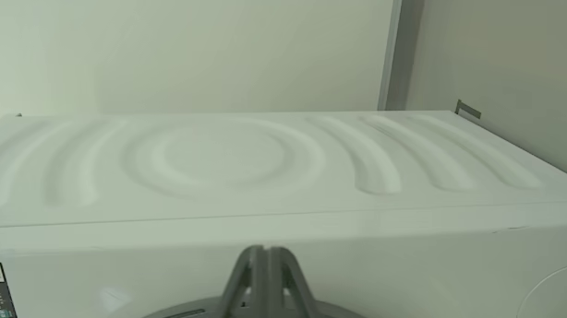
- the spot at pixel 532,75 distance from lens: 60.9 cm
- the spot at pixel 447,50 distance from lens: 79.1 cm
- the spot at pixel 445,35 distance from lens: 79.8 cm
- the spot at pixel 358,75 distance from lens: 95.4 cm
- the spot at pixel 12,45 distance from lens: 79.7 cm
- the spot at pixel 519,126 distance from lens: 62.6 cm
- 3D distance between the spot at pixel 228,81 and the spot at pixel 358,75: 26.3 cm
